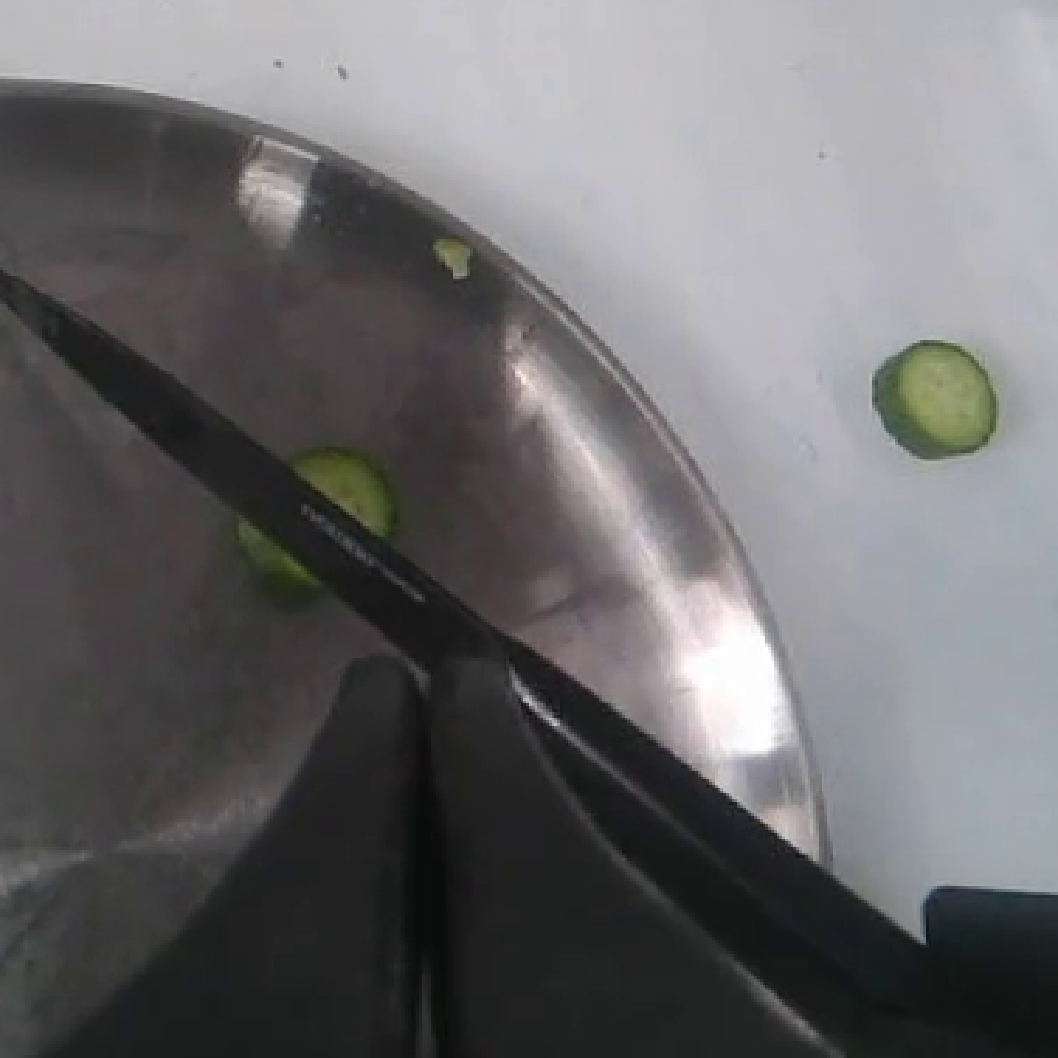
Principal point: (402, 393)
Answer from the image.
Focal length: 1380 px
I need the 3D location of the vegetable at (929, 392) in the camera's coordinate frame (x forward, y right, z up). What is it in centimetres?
(31.4, 11.9, 0.0)
